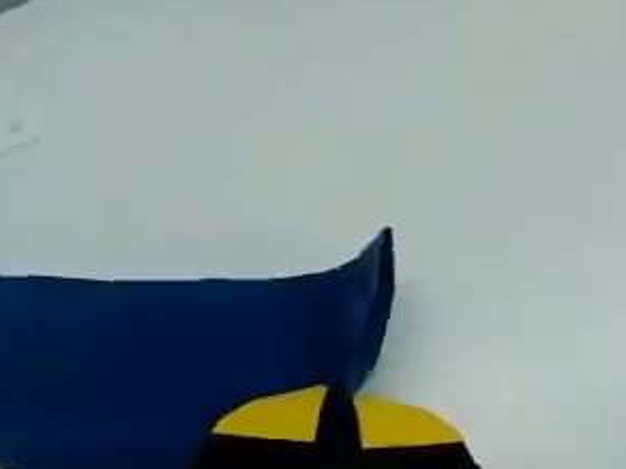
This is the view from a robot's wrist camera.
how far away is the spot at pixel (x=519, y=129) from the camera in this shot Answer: About 23.9 centimeters from the camera.
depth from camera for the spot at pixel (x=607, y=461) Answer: I'd say 12.1 centimeters.
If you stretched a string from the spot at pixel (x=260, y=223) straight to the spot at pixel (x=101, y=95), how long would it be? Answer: Around 22.1 centimeters.
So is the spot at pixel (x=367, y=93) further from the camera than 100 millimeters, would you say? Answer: Yes
